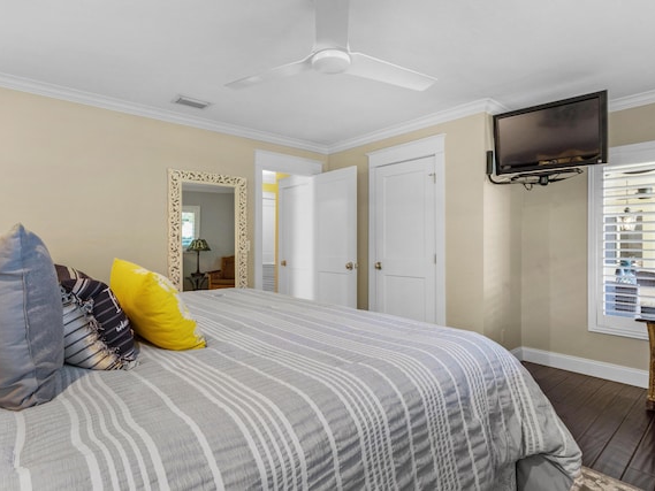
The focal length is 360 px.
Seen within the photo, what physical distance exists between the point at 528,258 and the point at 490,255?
0.65m

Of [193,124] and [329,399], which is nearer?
[329,399]

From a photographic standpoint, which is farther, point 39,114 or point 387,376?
point 39,114

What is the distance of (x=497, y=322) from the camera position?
340 centimetres

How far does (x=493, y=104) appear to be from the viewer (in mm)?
3257

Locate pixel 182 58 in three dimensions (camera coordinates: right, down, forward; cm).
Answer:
(-100, -129, 248)

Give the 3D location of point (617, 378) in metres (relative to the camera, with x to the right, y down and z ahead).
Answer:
(2.50, 1.15, 3.11)

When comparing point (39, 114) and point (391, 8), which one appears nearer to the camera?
point (391, 8)

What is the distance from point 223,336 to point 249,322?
0.80ft

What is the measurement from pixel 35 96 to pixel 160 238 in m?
1.46

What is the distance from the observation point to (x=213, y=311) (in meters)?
2.08

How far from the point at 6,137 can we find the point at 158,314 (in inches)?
101

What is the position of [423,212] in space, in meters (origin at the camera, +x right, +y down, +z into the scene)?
(0.99, -0.34, 3.74)

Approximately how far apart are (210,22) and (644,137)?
11.4ft

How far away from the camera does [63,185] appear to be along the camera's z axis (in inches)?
117

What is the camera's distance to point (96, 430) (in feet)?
2.50

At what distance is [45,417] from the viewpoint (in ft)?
2.66

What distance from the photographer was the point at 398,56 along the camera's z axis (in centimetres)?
245

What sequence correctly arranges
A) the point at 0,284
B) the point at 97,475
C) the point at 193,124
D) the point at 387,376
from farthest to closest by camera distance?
1. the point at 193,124
2. the point at 387,376
3. the point at 0,284
4. the point at 97,475

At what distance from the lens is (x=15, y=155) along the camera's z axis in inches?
109

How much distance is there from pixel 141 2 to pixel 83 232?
197 centimetres

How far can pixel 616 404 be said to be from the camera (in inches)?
105

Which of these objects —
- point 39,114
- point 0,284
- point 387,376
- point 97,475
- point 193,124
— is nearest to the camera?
point 97,475
